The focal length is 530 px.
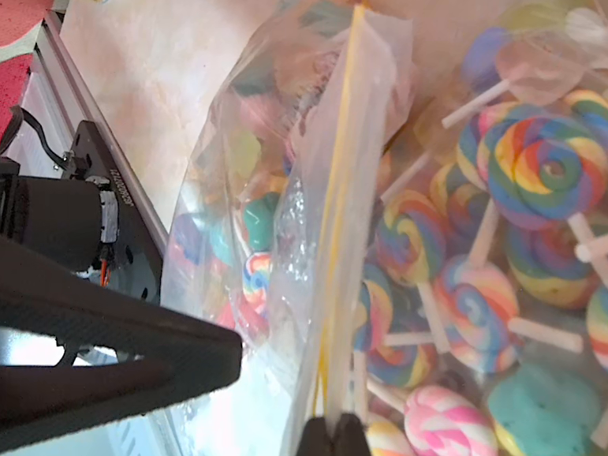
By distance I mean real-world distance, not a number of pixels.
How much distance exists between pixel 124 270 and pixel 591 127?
12.34 inches

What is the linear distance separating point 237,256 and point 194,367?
9.3 centimetres

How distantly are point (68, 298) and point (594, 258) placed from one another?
4.30 inches

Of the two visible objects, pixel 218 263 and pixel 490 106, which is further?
pixel 218 263

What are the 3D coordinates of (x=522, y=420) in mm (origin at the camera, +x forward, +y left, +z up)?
(129, -52, -41)

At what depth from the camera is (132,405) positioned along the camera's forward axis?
0.118 meters

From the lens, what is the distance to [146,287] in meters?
0.347

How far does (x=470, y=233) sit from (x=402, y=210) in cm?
2.1

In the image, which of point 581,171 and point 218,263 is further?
point 218,263

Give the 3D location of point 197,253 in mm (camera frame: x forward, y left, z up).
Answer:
(231, 45, -8)

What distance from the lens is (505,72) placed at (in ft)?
0.471

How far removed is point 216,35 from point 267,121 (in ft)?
0.488

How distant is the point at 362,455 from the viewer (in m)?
0.087

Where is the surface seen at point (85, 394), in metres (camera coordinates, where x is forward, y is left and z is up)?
(0.118, 0.045, -0.031)

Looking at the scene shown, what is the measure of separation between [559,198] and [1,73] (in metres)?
0.650

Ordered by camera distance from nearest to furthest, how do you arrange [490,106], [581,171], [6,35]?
[581,171] < [490,106] < [6,35]

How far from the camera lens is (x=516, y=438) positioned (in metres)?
0.131

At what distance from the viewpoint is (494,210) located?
0.130 m

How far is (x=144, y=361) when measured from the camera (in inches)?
4.68

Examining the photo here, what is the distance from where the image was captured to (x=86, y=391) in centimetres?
11.8

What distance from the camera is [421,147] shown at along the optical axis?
158 mm

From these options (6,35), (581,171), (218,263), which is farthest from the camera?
(6,35)
